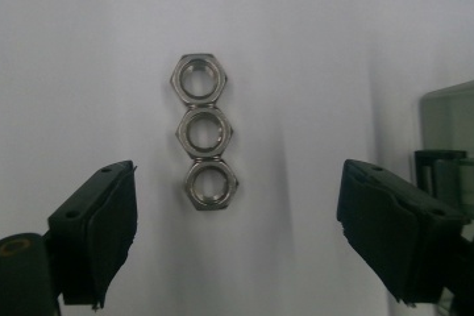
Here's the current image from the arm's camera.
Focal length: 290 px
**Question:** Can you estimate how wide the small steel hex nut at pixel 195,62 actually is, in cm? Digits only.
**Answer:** 2.2

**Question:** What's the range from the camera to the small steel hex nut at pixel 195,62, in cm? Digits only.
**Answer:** 11.6

